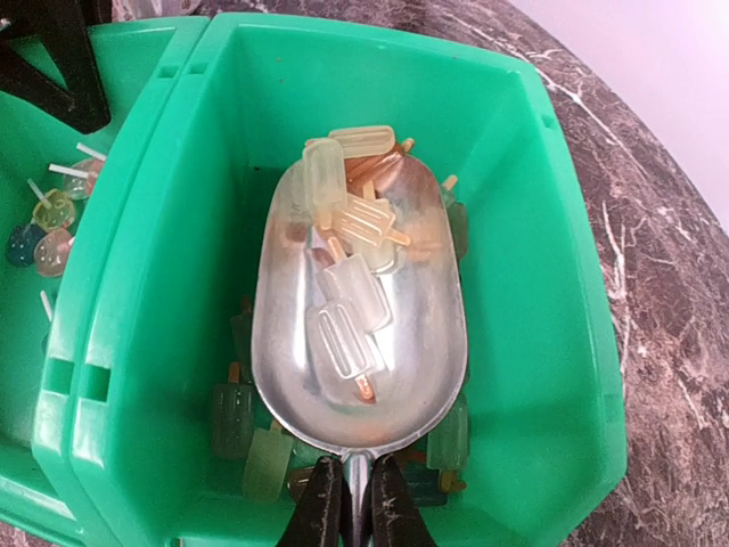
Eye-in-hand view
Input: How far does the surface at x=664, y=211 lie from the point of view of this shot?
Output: The surface at x=664, y=211 sits about 258 millimeters away.
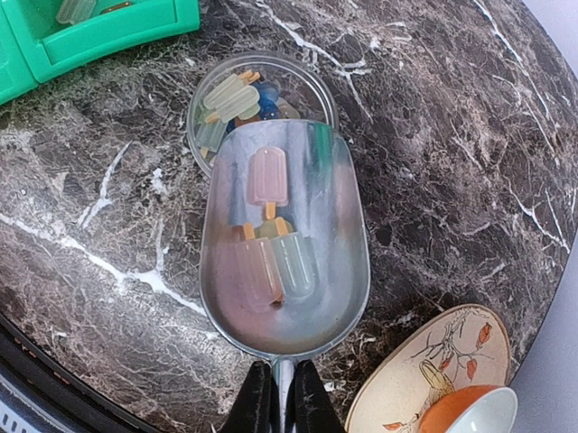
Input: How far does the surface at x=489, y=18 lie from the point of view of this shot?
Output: The surface at x=489, y=18 sits about 274 millimeters away.
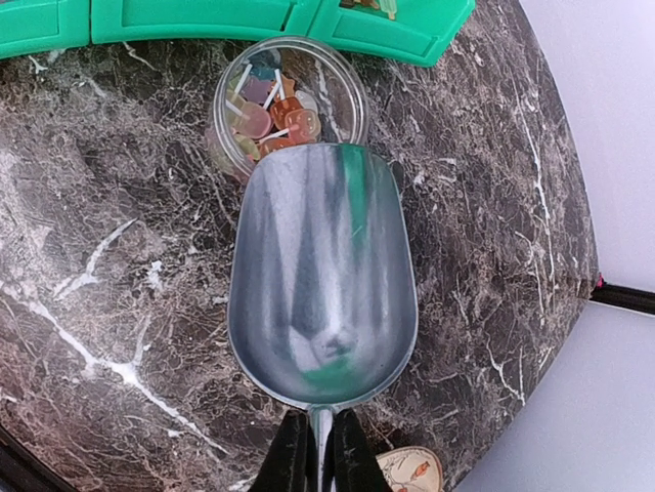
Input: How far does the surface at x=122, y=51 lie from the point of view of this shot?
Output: The surface at x=122, y=51 sits about 175 millimeters away.
